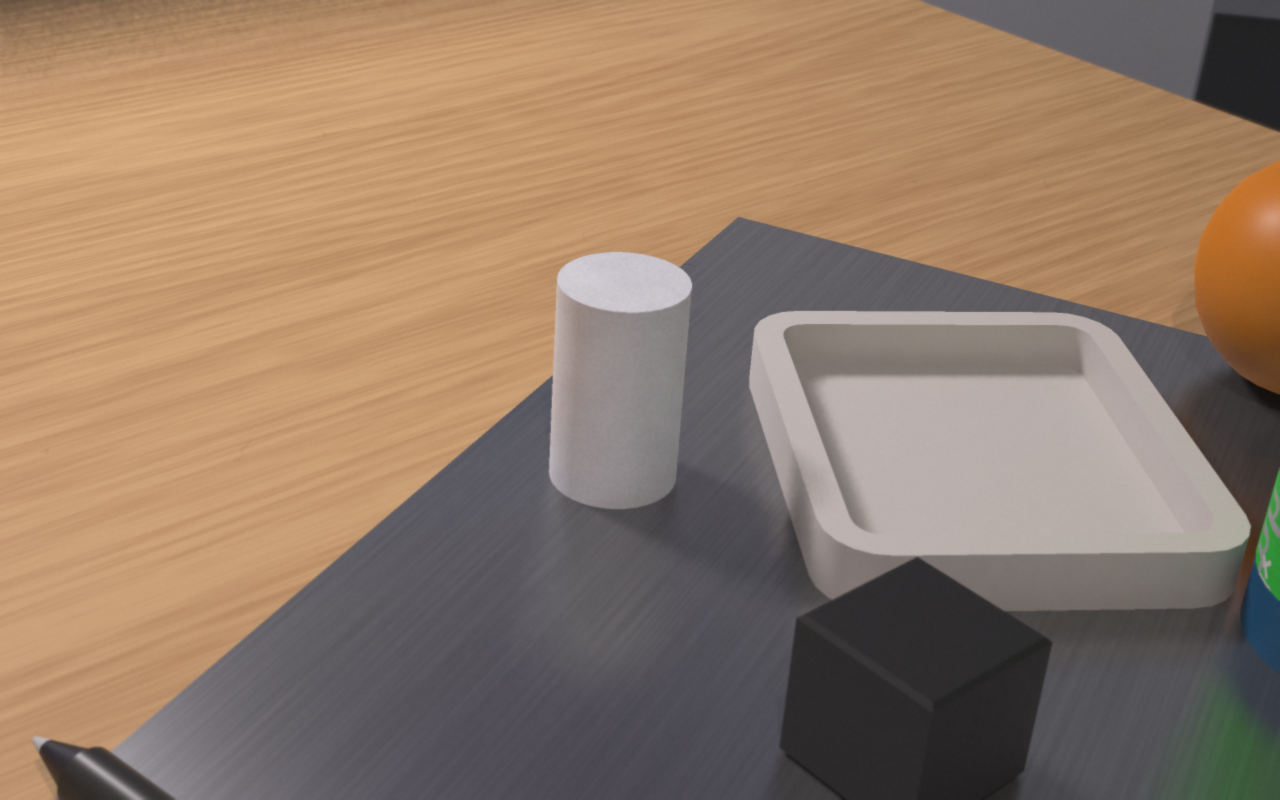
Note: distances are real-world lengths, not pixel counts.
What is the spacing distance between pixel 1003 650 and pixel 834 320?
16.0 cm

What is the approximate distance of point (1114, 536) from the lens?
0.377 m

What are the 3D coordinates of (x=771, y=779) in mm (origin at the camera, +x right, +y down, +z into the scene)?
(24, 70, 327)

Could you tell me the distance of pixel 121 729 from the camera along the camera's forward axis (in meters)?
0.332

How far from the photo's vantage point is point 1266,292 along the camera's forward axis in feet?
1.428

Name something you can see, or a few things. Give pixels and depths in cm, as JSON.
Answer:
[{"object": "cylinder", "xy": [618, 378], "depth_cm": 38.4}, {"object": "tray", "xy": [990, 460], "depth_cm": 42.4}]

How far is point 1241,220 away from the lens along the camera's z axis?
44.4cm

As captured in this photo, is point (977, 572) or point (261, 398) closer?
point (977, 572)

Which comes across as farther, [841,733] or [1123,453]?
[1123,453]

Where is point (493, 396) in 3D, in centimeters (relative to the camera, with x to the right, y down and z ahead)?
(-3.7, -0.1, 44.7)

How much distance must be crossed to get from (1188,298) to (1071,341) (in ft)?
0.251

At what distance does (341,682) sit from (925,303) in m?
0.226

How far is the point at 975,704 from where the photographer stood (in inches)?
12.05

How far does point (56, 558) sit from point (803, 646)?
165mm

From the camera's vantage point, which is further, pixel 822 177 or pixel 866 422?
pixel 822 177

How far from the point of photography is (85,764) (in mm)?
303

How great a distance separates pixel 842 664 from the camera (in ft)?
1.022

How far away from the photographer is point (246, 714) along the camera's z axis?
0.333 m
